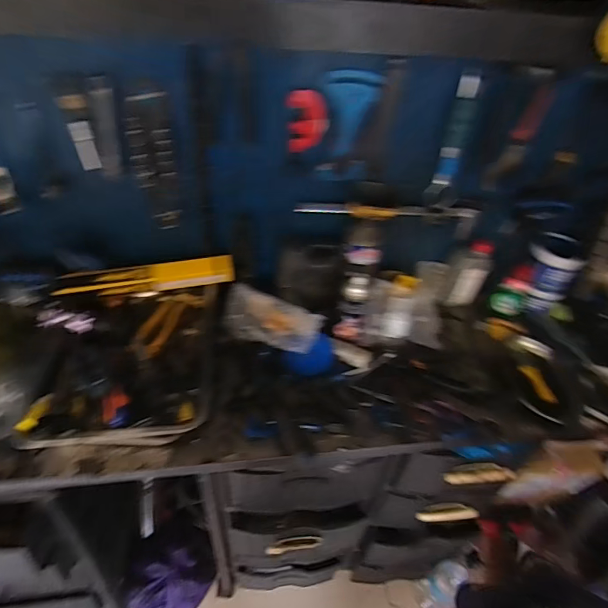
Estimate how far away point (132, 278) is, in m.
0.832
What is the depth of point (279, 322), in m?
0.855
